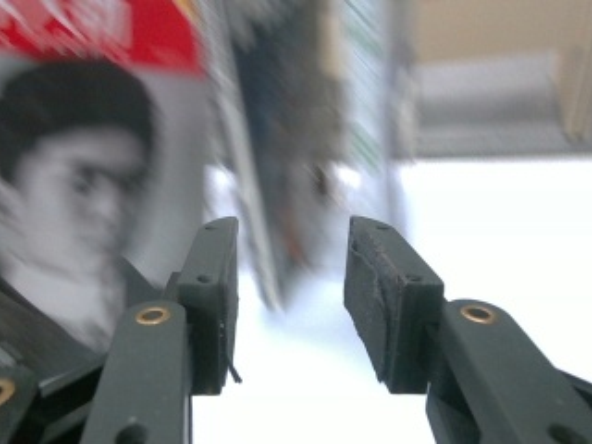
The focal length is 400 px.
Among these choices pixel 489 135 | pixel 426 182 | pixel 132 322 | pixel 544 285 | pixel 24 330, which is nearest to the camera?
pixel 132 322

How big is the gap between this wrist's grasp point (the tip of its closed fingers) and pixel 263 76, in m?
0.175

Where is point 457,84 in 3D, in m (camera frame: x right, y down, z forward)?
(0.787, -0.677, 2.051)

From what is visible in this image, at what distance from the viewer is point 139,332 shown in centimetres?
6.3

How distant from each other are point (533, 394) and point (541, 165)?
1.406ft

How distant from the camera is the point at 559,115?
1624mm

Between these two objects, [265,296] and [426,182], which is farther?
[426,182]

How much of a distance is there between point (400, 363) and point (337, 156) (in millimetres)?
385

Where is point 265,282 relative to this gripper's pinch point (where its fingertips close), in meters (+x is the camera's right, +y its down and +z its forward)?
(-0.022, 0.040, 0.203)

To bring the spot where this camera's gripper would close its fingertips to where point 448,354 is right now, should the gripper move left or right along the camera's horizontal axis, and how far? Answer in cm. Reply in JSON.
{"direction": "right", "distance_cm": 2.6}

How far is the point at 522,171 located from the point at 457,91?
1751mm

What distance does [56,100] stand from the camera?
203mm

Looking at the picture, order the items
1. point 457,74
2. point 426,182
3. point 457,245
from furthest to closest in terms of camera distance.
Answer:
point 457,74, point 426,182, point 457,245

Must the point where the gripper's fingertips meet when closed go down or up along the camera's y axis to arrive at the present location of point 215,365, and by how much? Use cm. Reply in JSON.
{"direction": "down", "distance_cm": 2.0}

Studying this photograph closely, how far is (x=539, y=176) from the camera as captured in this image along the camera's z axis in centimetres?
40.7

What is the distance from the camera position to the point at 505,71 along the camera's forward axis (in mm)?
2038

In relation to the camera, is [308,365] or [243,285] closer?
[308,365]

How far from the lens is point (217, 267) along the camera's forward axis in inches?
3.05

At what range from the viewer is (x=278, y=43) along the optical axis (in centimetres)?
27.3

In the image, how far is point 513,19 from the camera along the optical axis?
131.7 cm

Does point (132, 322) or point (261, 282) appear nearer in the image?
point (132, 322)

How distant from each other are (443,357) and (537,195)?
1.227ft

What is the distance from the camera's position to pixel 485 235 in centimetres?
35.9

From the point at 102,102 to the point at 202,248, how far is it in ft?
0.565

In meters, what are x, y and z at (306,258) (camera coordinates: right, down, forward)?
(0.008, 0.033, 0.374)

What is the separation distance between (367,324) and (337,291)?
25.5cm

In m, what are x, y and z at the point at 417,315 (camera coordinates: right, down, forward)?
(0.021, 0.017, 0.074)
